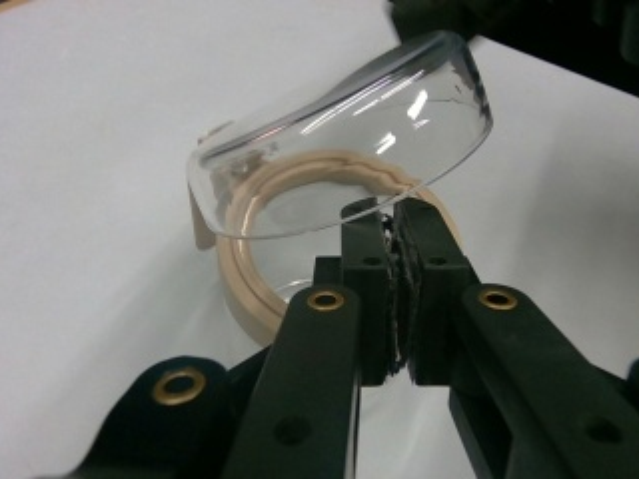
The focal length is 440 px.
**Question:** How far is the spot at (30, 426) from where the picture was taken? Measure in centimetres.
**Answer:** 18.3

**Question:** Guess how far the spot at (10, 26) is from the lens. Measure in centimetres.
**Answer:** 34.6

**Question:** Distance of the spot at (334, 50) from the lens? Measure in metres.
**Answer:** 0.384

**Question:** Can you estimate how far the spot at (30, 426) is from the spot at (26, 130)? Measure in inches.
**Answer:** 7.2

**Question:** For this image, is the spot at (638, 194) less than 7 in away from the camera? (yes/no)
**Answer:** no

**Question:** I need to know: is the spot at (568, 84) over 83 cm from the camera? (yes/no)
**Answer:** no

